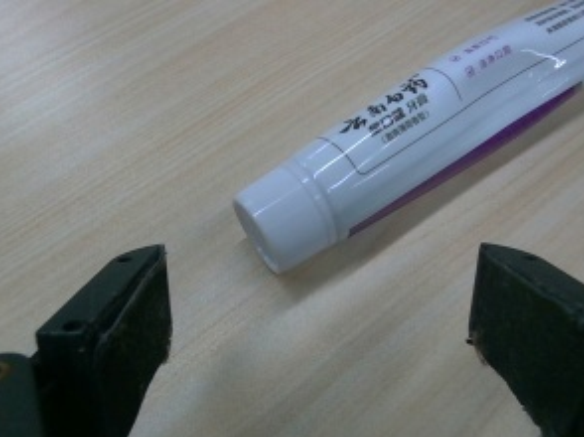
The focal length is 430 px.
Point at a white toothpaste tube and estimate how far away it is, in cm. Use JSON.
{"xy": [451, 110], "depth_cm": 13.1}
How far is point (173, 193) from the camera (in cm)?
15.1
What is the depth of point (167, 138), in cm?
16.3
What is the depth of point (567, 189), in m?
0.146
